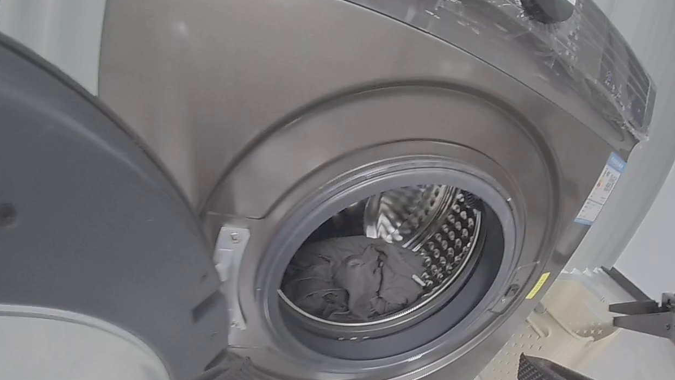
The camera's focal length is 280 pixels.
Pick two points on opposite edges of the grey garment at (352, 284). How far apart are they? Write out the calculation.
True span ≈ 15.7 cm
Edges: (352, 236), (352, 322)
Span in the image = 322 - 236 = 86 px
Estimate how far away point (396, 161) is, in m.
0.232
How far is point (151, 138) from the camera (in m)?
0.158
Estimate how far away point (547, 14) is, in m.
0.167
